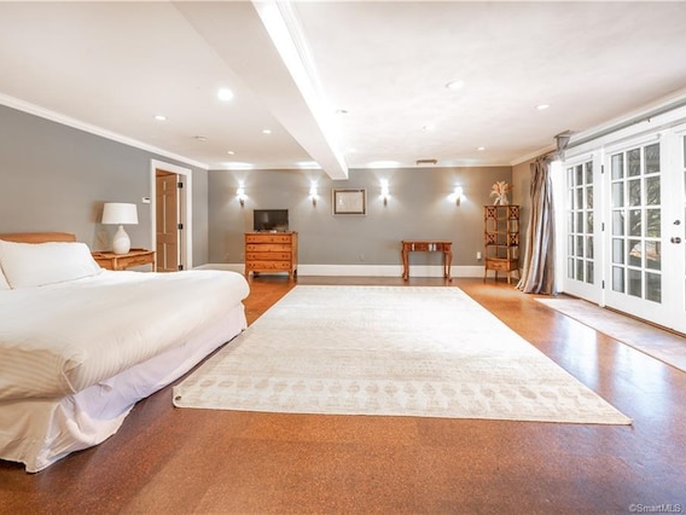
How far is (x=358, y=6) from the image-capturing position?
193cm

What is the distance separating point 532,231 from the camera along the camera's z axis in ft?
17.4

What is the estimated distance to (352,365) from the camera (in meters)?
2.46

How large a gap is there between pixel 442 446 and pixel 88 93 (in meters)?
4.14

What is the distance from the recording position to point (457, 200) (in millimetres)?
6802

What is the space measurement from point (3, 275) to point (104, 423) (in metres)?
1.83

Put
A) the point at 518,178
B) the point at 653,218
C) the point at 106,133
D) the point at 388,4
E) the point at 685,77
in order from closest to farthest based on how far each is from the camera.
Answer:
the point at 388,4
the point at 685,77
the point at 653,218
the point at 106,133
the point at 518,178

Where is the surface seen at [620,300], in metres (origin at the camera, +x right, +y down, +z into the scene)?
(3.30, 0.51, 3.92)

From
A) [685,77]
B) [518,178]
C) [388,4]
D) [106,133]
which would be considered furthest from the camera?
[518,178]

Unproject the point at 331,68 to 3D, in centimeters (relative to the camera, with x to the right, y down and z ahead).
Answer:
(-9, -151, 266)

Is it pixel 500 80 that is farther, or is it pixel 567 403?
pixel 500 80

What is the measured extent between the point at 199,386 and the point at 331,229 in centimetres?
523

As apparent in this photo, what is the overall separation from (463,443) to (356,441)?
0.51 m

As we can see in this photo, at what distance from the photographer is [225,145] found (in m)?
5.29

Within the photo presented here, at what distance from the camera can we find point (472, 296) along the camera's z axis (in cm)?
488

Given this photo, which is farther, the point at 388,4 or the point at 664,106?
the point at 664,106

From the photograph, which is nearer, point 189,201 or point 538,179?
point 538,179

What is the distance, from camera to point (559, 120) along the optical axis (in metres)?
3.93

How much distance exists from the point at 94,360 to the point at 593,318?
4466 mm

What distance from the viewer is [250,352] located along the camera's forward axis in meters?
2.70

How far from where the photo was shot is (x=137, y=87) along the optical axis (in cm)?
306

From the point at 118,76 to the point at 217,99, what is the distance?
825 millimetres

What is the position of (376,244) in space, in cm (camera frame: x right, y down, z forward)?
(71, -27, 706)
